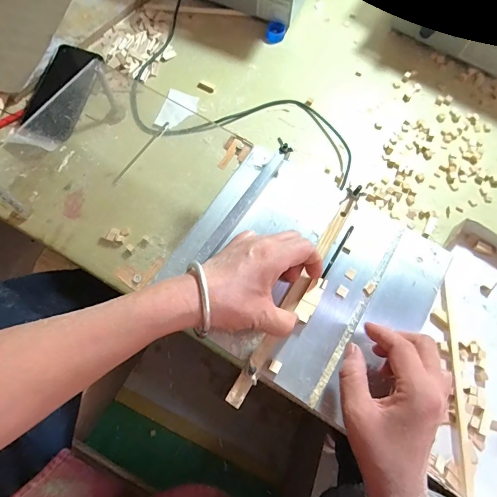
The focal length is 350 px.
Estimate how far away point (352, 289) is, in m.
0.369
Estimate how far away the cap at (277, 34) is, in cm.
62.2
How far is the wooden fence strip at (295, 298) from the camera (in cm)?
37.1
